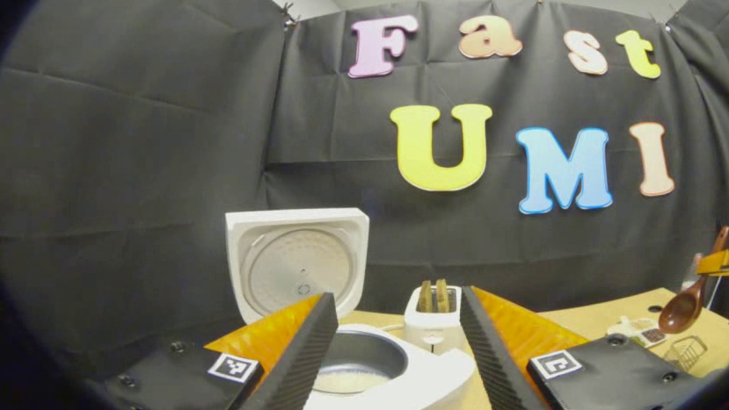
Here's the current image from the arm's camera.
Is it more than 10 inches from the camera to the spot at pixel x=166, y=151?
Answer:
Yes.
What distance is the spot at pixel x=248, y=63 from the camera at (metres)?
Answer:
0.961
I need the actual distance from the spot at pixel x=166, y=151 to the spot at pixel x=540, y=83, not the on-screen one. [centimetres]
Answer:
128.0
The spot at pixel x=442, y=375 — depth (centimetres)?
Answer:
29.5
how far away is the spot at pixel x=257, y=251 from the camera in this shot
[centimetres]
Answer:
41.4
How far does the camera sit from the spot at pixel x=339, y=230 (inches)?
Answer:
19.2
